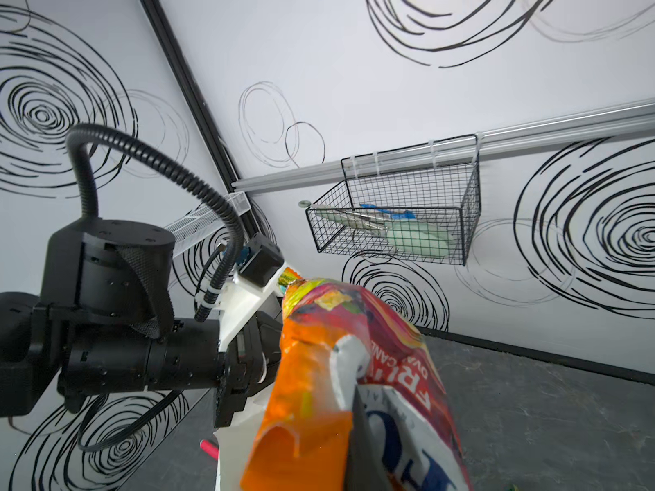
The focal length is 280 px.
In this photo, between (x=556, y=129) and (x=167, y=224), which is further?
(x=167, y=224)

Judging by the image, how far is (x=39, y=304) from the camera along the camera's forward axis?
0.19 metres

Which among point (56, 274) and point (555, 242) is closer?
point (56, 274)

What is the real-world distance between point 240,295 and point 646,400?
0.65m

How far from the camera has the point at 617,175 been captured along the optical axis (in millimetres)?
381

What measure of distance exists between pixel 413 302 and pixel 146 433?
0.74 metres

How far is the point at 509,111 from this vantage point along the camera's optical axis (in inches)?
16.19

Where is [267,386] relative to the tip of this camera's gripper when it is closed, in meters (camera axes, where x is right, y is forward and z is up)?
(-0.064, 0.186, -0.083)

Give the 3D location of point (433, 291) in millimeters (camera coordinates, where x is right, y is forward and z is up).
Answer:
(262, 668, -106)

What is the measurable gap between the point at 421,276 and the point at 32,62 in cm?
89.6

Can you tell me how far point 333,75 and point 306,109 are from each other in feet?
0.32

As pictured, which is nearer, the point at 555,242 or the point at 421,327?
the point at 555,242

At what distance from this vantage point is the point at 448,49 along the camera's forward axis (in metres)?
0.42

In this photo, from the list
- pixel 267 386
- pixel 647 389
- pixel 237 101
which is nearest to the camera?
pixel 267 386

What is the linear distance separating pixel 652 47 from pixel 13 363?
65.8cm

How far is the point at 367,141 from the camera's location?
1.868ft

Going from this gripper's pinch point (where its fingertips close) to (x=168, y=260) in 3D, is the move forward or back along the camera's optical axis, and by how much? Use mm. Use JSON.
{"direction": "forward", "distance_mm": 125}

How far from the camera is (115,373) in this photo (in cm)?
21.0

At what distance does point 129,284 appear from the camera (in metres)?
0.20

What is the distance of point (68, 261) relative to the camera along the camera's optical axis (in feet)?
0.63

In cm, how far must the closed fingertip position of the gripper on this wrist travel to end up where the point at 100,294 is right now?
19.3

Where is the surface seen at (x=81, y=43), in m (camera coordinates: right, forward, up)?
(-0.517, 0.593, 0.396)

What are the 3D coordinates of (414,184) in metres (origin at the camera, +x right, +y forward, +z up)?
(0.170, 0.530, 0.111)

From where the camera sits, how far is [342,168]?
1.905ft

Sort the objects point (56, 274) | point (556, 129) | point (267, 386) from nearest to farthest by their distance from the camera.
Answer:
point (56, 274), point (267, 386), point (556, 129)

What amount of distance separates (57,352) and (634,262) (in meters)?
0.71

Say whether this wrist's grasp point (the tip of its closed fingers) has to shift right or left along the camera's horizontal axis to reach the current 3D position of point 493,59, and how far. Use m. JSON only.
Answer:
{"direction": "right", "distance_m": 0.240}
